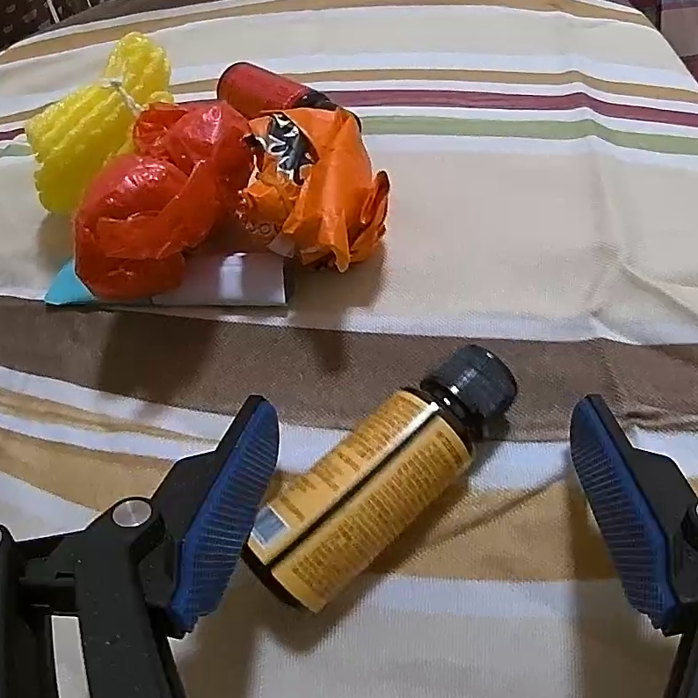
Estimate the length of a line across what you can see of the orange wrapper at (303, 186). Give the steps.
Physical size ≈ 3.8 cm
Edge pixels: (252, 181), (388, 195)
Apparent size = sqrt((388 - 252)^2 + (195 - 181)^2) = 137 px
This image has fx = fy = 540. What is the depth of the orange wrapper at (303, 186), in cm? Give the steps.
Depth = focal length * physical size / apparent size = 540 * 3.8 / 137 = 15.0 cm
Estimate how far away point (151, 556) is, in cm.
6.5
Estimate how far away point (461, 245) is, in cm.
16.5
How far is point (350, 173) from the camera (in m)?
0.143
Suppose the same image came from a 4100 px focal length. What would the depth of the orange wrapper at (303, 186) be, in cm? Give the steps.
Depth = focal length * physical size / apparent size = 4100 * 3.8 / 137 = 113.7 cm
